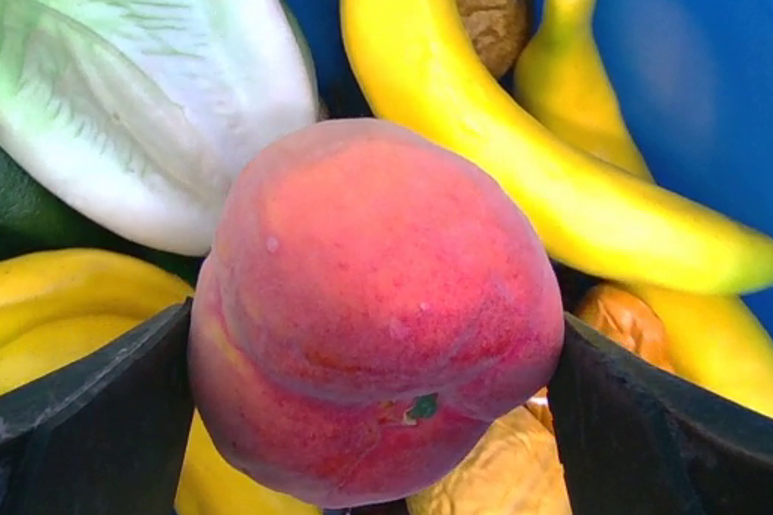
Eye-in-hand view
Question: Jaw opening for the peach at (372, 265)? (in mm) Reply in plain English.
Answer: The width across the peach at (372, 265) works out to 72 millimeters.

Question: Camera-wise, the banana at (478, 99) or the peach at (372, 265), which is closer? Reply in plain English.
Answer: In the comparison between the banana at (478, 99) and the peach at (372, 265), the closer to the camera is the peach.

